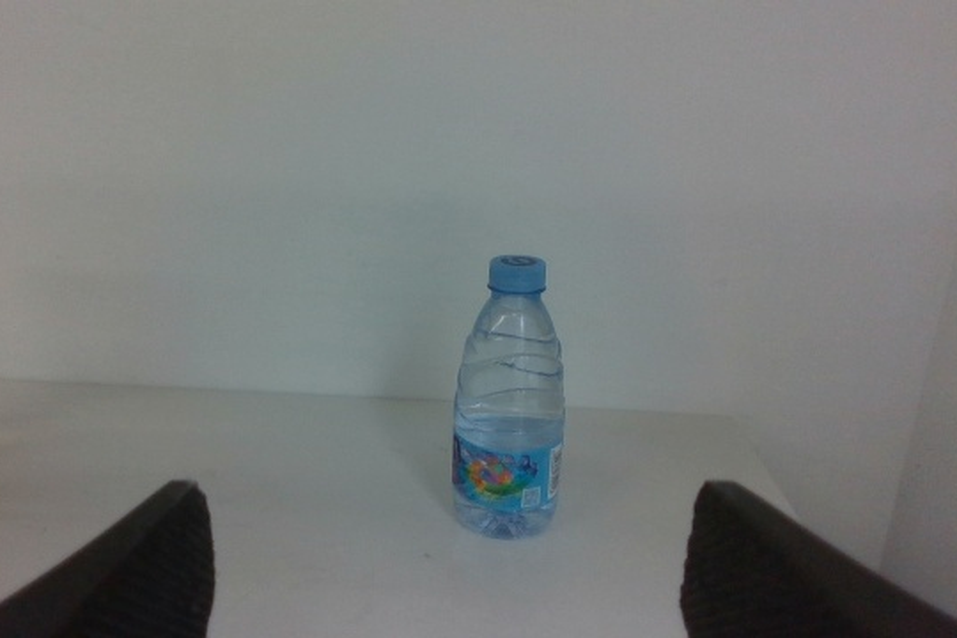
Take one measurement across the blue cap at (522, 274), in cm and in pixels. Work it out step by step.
Actual size ≈ 3.0 cm
Edge pixels: (490, 274), (544, 274)
Size in the image = 544 − 490 = 54 px
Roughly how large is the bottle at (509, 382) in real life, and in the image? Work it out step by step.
Actual size ≈ 16.8 cm
Edge pixels: (505, 538), (514, 256)
Size in the image = √((514 − 505)² + (538 − 256)²) = 282 px
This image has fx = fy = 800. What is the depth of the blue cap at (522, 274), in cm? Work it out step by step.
Depth = focal length × actual size ÷ size in the image = 800 × 3.0 ÷ 54 = 44.4 cm
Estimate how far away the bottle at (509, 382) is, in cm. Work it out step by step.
Depth = focal length × actual size ÷ size in the image = 800 × 16.8 ÷ 282 = 47.7 cm
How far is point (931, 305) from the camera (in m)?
0.62
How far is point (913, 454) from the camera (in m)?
0.65
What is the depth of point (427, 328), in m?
0.66
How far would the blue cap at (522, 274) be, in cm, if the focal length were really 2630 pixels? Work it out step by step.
Depth = focal length × actual size ÷ size in the image = 2630 × 3.0 ÷ 54 = 146.1 cm
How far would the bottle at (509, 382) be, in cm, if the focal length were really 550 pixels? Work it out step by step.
Depth = focal length × actual size ÷ size in the image = 550 × 16.8 ÷ 282 = 32.8 cm
